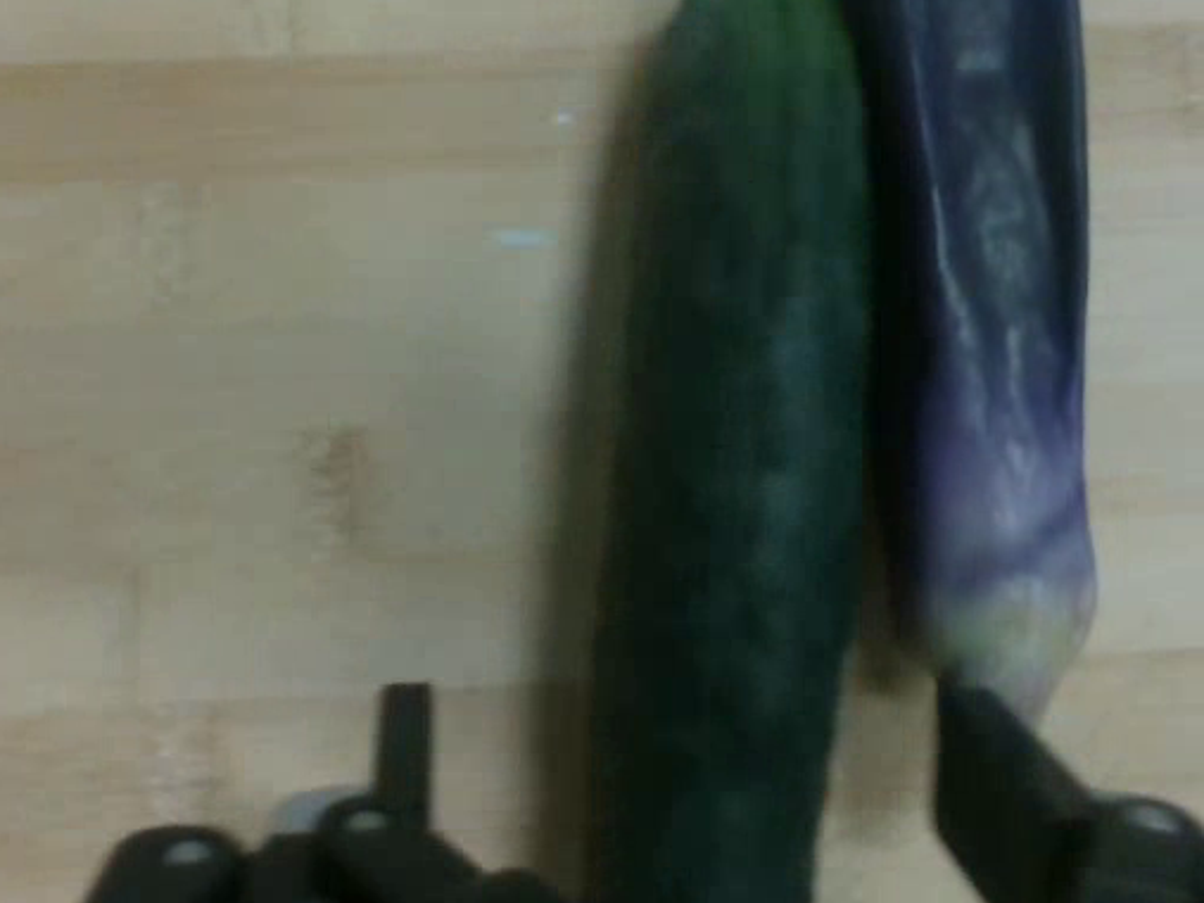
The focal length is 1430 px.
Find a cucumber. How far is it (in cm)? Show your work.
Location: (732, 552)
Edges: (616, 446), (863, 465)
Apparent size = √((863 − 616)² + (465 − 446)²) = 248 px
True size ≈ 3.9 cm
Depth = focal length × true size / apparent size = 1430 × 3.9 / 248 = 22.5 cm
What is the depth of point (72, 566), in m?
0.26
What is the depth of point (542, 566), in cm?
25.9
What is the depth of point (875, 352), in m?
0.24
